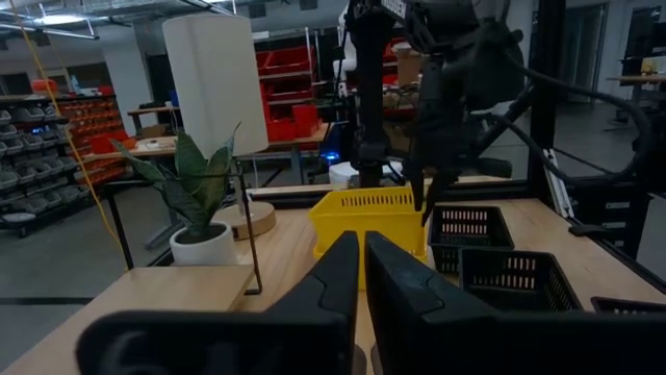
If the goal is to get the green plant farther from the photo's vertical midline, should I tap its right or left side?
right
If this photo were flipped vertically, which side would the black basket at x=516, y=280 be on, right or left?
right
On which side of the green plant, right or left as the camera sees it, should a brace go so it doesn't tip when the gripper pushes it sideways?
left
